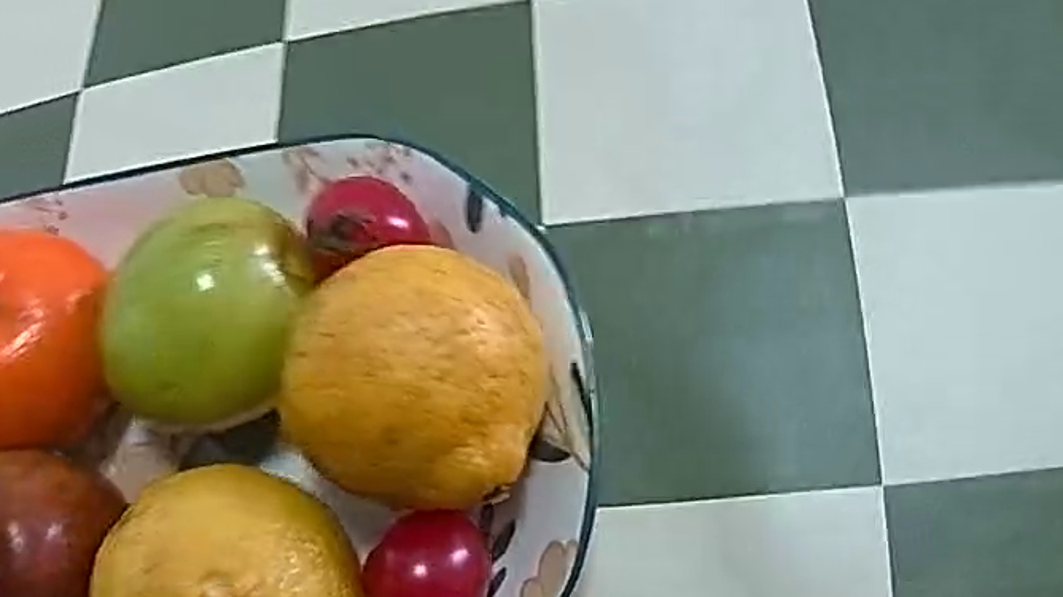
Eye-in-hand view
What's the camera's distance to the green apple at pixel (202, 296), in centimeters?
Approx. 21.2 centimeters.
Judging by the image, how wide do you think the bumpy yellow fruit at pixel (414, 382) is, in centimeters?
Approx. 5.4 centimeters.
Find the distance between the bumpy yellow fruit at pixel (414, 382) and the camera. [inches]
Approx. 7.5 inches.
